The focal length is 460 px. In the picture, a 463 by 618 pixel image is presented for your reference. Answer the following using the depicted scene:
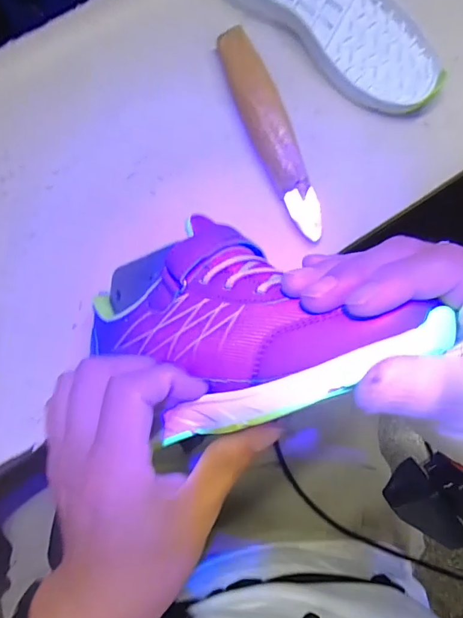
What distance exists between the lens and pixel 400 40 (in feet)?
1.268

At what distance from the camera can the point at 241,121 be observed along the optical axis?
37.6cm

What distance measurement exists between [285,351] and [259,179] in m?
0.207

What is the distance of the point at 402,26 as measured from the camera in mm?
389

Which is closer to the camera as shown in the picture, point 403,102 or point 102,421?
point 102,421

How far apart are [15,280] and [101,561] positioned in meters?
0.220

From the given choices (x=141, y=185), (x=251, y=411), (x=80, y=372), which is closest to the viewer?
(x=251, y=411)

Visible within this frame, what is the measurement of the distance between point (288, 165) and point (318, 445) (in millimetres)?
265

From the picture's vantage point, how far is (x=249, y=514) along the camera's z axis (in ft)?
1.471

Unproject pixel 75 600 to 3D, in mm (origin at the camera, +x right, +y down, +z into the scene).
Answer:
(-76, 144, 220)

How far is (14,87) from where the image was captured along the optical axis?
372mm

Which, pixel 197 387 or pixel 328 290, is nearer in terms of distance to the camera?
pixel 328 290

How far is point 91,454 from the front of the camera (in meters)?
0.212

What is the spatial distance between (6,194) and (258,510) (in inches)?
14.05

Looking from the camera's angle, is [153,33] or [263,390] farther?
[153,33]

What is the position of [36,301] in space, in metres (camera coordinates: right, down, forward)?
(-0.140, -0.003, 0.354)

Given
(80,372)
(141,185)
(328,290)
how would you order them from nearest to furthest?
(328,290)
(80,372)
(141,185)

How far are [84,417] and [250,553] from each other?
23.5cm

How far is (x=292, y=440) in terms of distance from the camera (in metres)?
0.445

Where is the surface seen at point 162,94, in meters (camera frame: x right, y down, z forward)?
(-0.051, -0.163, 0.382)

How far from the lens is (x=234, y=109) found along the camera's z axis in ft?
1.241

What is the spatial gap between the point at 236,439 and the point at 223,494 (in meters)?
0.030

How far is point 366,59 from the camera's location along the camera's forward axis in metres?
0.385
